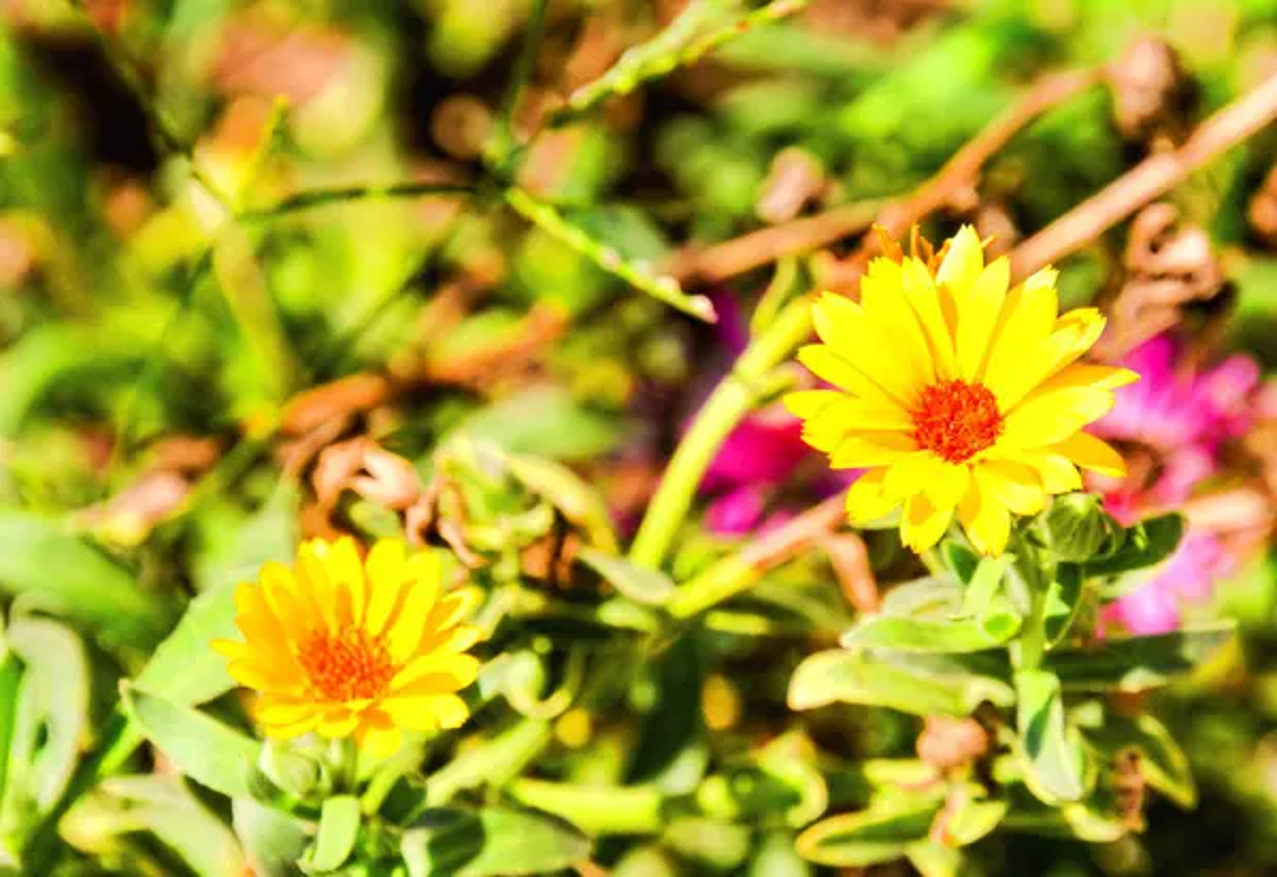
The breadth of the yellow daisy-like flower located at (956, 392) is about 42 mm.
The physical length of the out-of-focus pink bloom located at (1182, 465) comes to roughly 54 mm.
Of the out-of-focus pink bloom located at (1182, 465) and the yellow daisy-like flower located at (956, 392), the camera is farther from the out-of-focus pink bloom.
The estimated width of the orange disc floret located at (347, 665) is 13 mm.
